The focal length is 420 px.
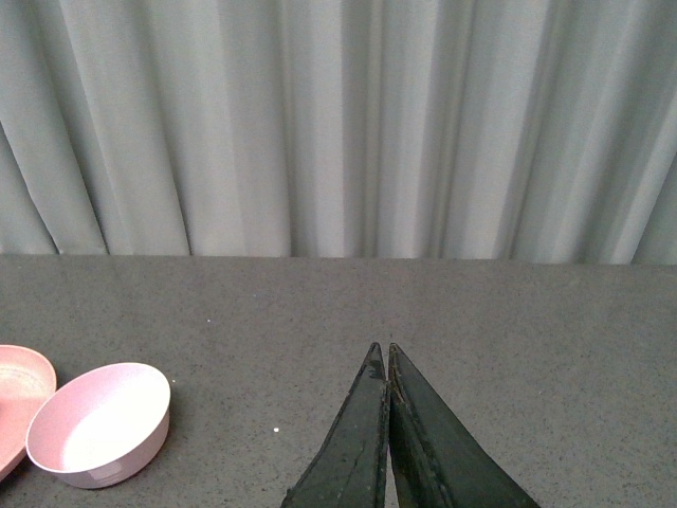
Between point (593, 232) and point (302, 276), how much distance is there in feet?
1.669

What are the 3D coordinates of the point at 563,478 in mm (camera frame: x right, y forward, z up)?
(203, 378, -199)

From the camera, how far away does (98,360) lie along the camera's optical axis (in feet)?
1.684

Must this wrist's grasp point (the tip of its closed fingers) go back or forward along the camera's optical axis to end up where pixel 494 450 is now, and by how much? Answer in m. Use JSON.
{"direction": "forward", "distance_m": 0.303}

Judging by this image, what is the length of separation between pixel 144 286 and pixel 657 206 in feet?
2.717

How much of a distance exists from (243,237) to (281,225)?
67 millimetres

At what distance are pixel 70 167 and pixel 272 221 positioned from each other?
0.319m

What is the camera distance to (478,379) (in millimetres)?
482

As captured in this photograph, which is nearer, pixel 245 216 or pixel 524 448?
pixel 524 448

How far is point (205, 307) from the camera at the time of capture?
0.602 meters

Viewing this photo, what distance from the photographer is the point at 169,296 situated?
0.626m

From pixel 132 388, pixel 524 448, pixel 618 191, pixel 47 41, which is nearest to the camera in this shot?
pixel 524 448

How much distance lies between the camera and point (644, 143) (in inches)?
24.66

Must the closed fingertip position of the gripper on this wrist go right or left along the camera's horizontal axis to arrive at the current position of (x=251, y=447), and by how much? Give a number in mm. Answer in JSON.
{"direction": "left", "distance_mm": 93}

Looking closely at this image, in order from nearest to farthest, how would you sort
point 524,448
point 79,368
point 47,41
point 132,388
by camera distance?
1. point 524,448
2. point 132,388
3. point 79,368
4. point 47,41

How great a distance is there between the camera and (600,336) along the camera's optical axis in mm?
548

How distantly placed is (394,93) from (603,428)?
19.62 inches

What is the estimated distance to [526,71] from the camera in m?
0.574

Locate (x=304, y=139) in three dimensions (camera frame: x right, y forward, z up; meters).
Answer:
(-0.054, 0.646, 0.184)

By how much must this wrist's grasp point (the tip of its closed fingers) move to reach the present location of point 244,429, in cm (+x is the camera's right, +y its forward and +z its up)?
(-10.3, 32.5, -15.0)

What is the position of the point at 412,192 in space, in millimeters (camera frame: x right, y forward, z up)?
(118, 681, 108)

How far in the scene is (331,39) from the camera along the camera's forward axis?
0.559 metres

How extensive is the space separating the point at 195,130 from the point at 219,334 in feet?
0.987

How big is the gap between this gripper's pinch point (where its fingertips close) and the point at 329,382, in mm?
395

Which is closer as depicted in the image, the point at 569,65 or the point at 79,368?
the point at 79,368

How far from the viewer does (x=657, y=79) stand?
0.585 meters
